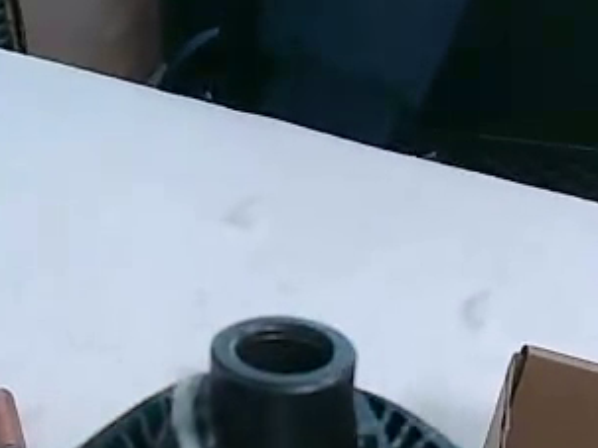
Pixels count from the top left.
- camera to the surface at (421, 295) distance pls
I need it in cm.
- About 37.1 cm
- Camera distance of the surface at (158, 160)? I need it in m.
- About 0.437 m
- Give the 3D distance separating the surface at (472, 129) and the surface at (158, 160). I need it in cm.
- About 34.2 cm
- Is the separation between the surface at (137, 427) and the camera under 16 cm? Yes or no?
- Yes
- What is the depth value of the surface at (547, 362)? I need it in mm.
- About 261 mm
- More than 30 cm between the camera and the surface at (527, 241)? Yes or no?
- Yes
